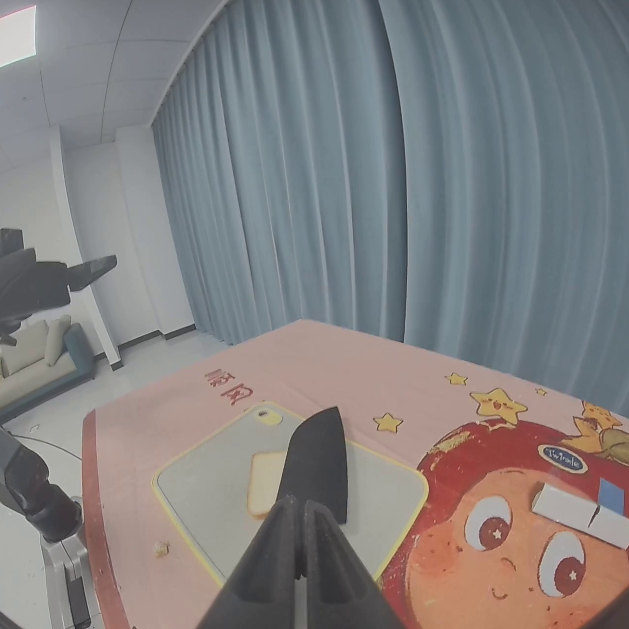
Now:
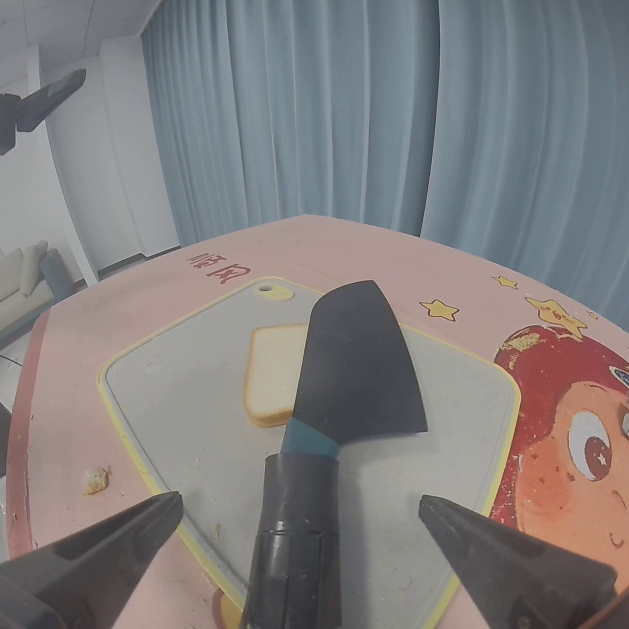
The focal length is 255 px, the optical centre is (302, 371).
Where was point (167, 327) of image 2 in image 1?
[195, 445]
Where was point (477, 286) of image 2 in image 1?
[426, 390]
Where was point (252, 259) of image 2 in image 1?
[254, 378]
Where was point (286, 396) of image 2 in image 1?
[270, 502]
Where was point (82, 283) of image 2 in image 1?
[103, 356]
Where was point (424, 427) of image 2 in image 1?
[345, 521]
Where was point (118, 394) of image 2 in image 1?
[168, 495]
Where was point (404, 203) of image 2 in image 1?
[389, 288]
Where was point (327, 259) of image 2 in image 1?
[310, 378]
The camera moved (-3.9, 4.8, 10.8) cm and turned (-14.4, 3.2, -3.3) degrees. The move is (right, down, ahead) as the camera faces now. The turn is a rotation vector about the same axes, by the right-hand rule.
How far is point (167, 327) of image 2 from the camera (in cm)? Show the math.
Match in image 1: (195, 445)
Lens distortion: too large to triangulate
Depth ~ 21.3 cm
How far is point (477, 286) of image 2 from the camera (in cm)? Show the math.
Match in image 1: (426, 390)
Lens distortion: too large to triangulate
Depth ~ 25.4 cm
